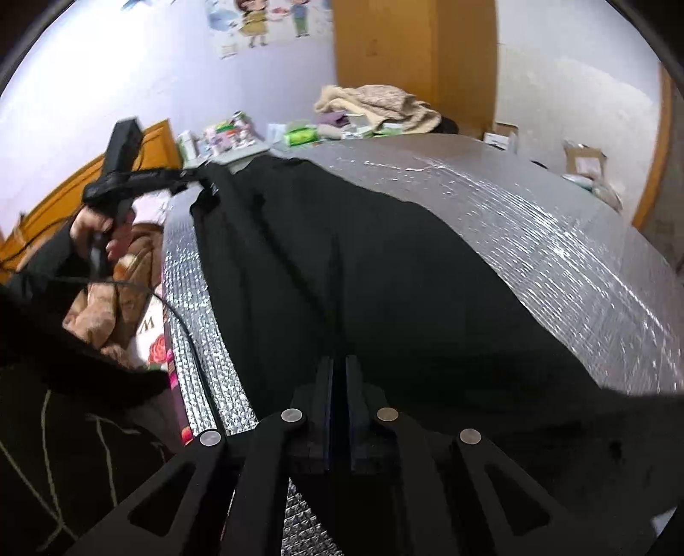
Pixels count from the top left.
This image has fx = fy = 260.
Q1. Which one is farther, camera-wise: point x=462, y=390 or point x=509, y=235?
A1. point x=509, y=235

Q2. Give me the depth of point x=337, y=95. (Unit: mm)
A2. 904mm

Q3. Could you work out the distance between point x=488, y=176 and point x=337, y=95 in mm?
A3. 909mm

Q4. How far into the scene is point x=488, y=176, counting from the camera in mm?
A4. 340mm

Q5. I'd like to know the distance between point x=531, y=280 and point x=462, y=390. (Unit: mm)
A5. 139mm

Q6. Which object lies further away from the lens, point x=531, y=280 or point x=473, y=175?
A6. point x=473, y=175

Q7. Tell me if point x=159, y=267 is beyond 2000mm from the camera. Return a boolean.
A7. false

